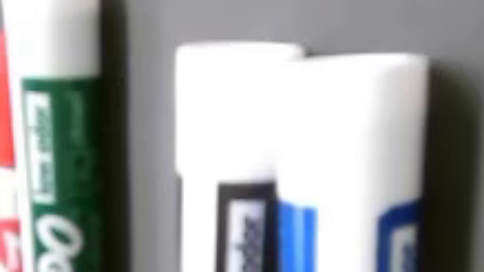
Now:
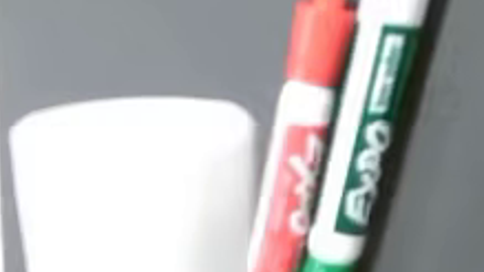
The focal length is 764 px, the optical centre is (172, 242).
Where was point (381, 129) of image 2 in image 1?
[56, 225]
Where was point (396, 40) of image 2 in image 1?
[40, 100]
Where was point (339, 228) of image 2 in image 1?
out of view
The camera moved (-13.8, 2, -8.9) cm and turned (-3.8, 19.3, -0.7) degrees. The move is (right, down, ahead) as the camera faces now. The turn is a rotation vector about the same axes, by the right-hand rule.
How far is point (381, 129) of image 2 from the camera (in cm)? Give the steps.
Match in image 1: (56, 225)
Lens distortion: small
Corrected for the turn = (56, 225) rotated by (3.8, -19.3, 0.7) degrees = (-234, 165)
Shift in x = -234 - 381 = -615 px
Pixels from centre = -234 - 172 = -406 px
Depth = (focal length × move right - pixels from centre × move ahead) / shift = (764 × (-13.8) - (-406) × (-8.9)) / (-615) = (-10543.2 - 3613.4) / (-615) = -14156.6 / (-615) = 23.0 cm
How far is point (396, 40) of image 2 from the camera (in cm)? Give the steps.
Match in image 1: (40, 100)
Lens distortion: small
Corrected for the turn = (40, 100) rotated by (3.8, -19.3, 0.7) degrees = (-256, 21)
Shift in x = -256 - 396 = -652 px
Pixels from centre = -256 - 172 = -428 px
Depth = (focal length × move right - pixels from centre × move ahead) / shift = (764 × (-13.8) - (-428) × (-8.9)) / (-652) = (-10543.2 - 3809.2) / (-652) = -14352.4 / (-652) = 22.0 cm
